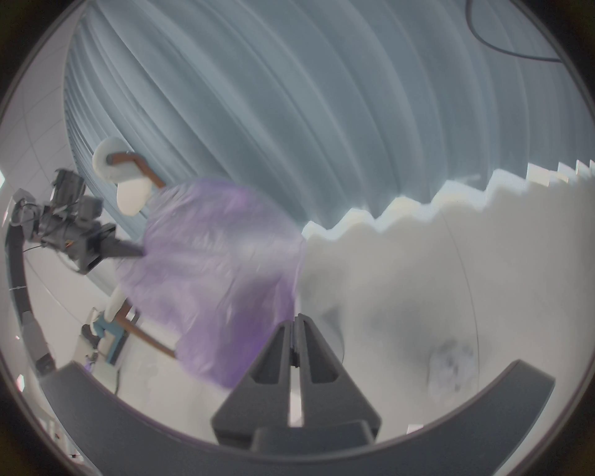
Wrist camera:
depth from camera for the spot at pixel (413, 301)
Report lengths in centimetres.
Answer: Its depth is about 30.8 cm.
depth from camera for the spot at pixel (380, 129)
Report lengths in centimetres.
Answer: Its depth is about 36.9 cm.
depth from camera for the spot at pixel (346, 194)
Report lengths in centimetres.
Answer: Its depth is about 59.1 cm.
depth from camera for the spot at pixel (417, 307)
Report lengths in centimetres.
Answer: Its depth is about 29.3 cm.
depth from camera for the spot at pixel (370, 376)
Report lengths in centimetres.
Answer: Its depth is about 25.4 cm.
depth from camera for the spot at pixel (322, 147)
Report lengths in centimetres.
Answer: Its depth is about 48.4 cm.
